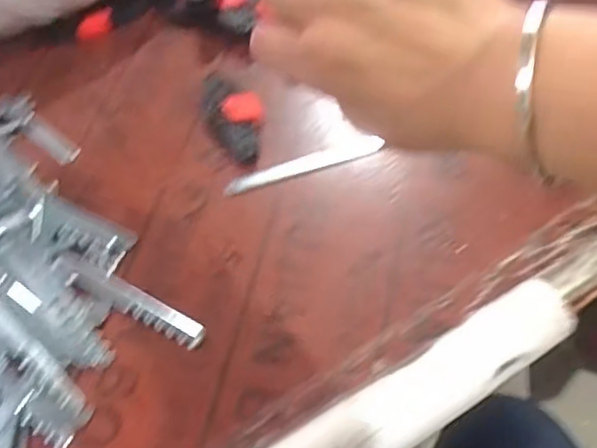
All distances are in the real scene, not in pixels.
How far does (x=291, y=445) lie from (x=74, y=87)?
454 millimetres

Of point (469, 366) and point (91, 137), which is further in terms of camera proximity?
point (91, 137)

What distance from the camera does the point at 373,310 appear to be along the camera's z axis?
45.3 centimetres

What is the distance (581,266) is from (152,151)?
1.268 feet

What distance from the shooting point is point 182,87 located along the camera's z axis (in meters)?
0.63

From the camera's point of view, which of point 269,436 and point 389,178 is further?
point 389,178

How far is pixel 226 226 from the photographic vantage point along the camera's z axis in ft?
1.71

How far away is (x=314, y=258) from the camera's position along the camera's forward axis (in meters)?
0.49

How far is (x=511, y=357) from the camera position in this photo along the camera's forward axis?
0.42 meters

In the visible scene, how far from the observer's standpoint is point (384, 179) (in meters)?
0.52

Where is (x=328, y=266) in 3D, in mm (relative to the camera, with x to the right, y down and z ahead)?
(24, 33, 486)

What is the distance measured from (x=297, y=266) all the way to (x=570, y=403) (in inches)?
33.35

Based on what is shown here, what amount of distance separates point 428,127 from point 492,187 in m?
0.28

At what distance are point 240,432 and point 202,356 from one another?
6.4cm

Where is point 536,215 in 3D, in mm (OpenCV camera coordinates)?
(187, -7, 479)

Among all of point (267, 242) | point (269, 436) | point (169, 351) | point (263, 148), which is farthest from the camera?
point (263, 148)

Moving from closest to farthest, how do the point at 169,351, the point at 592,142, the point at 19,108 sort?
1. the point at 592,142
2. the point at 169,351
3. the point at 19,108

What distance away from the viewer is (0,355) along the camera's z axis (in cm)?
45.8

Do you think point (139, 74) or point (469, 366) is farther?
point (139, 74)

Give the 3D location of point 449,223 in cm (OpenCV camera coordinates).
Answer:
(12.0, 0.0, 48.9)

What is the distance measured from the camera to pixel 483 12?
0.772ft

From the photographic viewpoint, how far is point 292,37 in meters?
0.27

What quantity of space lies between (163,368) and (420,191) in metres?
0.24
